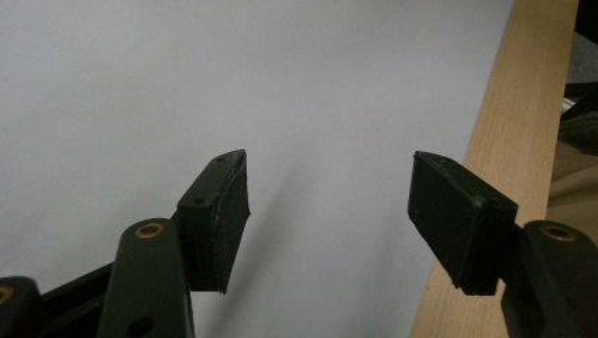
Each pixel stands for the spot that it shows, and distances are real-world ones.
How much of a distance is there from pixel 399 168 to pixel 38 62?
0.668 ft

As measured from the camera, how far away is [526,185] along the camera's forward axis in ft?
0.690

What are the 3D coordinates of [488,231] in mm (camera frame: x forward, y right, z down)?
(72, 45, 15)

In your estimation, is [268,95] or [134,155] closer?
[134,155]

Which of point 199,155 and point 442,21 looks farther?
point 442,21

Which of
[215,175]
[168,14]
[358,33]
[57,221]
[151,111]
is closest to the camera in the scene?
[215,175]

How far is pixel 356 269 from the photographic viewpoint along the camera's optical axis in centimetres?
15.4

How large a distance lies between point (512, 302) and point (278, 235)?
0.337 ft

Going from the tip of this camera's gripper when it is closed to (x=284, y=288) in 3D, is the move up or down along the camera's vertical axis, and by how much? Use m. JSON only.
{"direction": "down", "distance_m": 0.054}

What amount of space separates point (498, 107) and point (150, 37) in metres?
0.245

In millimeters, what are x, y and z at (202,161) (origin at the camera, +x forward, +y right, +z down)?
(157, -50, -4)

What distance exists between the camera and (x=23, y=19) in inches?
6.53

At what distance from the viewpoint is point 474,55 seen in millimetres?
220

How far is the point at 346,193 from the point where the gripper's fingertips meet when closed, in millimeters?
58

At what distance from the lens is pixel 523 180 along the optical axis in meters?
0.211

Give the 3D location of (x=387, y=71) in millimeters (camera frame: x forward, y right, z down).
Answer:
(201, 58, -65)

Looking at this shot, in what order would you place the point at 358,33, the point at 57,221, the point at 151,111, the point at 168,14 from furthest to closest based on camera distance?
the point at 358,33 > the point at 168,14 > the point at 151,111 > the point at 57,221

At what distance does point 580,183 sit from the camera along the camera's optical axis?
0.219 metres

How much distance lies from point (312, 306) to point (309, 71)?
0.133 meters

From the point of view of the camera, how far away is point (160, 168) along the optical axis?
15.2 cm

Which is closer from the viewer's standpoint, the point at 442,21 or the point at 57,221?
the point at 57,221

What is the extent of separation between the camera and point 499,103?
0.232 metres

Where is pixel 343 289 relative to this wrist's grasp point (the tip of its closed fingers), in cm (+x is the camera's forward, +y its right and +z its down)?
(3.8, 1.2, 5.7)

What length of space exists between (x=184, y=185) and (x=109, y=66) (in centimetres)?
8.0

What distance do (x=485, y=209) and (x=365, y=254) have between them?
0.093m

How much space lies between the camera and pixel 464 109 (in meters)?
0.202

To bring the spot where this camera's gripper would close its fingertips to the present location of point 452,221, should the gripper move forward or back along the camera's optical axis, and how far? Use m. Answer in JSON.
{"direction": "back", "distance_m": 0.030}
